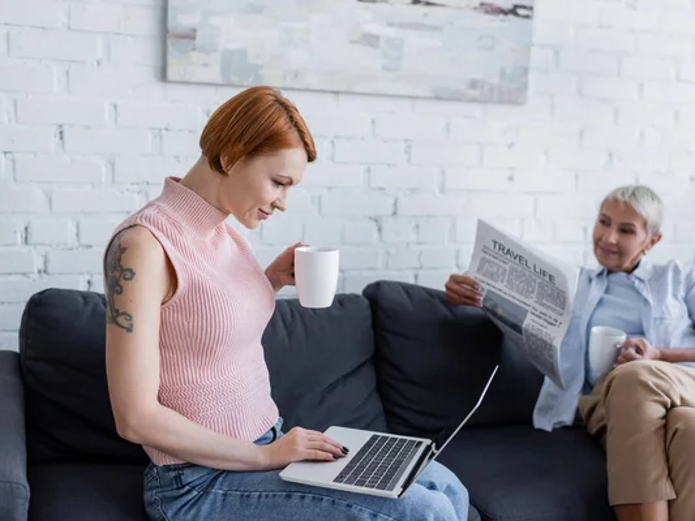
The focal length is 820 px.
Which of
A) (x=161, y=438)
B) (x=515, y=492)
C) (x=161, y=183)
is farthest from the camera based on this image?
(x=161, y=183)

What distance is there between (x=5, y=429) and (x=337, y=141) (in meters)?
1.16

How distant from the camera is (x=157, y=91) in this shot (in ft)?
6.70

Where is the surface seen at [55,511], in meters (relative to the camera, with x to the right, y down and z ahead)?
(-0.52, 0.45, 1.47)

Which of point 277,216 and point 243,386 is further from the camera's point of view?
point 277,216

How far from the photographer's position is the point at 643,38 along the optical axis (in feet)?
8.44

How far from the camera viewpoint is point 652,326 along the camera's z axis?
85.9 inches

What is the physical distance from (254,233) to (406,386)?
1.87ft

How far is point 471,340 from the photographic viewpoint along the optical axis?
211cm

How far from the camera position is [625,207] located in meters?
2.17

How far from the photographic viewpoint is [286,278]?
5.37ft

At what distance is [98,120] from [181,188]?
0.71 metres

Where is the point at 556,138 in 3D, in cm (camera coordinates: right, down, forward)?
(64, -37, 252)

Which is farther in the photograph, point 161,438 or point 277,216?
point 277,216

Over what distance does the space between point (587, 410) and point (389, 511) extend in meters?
0.92

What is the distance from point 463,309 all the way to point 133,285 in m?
1.09

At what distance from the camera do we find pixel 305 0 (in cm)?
213

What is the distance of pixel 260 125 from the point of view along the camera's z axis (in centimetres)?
134

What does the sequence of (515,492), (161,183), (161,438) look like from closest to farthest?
(161,438), (515,492), (161,183)

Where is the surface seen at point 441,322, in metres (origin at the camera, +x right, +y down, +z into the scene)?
(0.24, 0.16, 2.09)

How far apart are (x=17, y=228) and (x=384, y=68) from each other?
1035mm

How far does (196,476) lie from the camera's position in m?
1.35

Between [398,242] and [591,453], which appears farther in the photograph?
[398,242]
